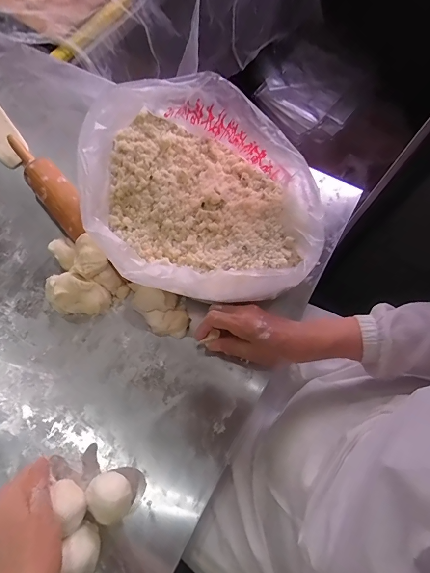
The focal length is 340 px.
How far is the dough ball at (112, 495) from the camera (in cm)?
40.2
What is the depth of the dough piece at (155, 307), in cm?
48.9
